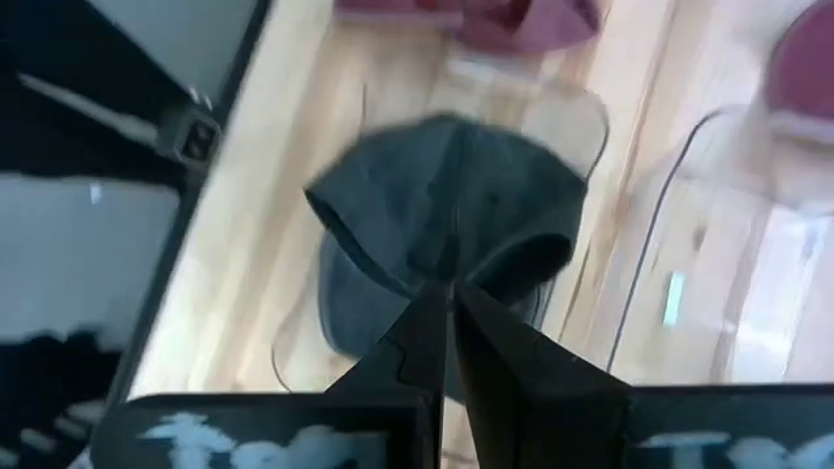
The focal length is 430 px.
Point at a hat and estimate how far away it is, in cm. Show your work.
Position in the image: (441, 180)
Edges: (323, 249), (582, 204)
Size in the image = sqrt((582 - 323)^2 + (249 - 204)^2) = 263 px
Physical size: about 18.1 cm
Distance from the camera = focal length * physical size / size in the image = 430 * 18.1 / 263 = 29.6 cm
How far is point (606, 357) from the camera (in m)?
0.358
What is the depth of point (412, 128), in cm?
31.3
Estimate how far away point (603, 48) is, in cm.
38.4
